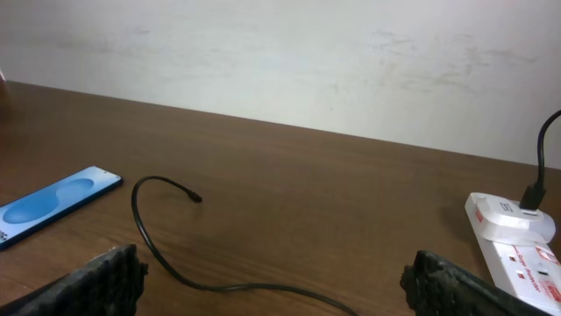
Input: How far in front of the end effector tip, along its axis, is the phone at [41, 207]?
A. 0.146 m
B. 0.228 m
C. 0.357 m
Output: B
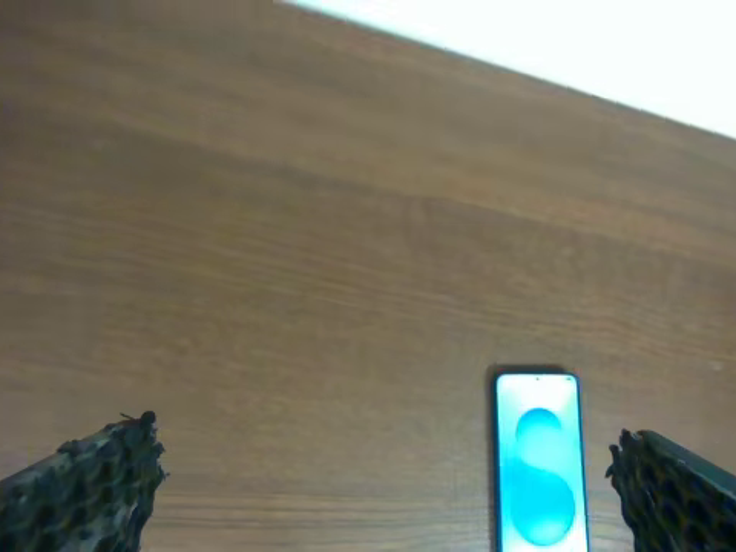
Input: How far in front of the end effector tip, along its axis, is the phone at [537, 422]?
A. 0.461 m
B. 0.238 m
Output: B
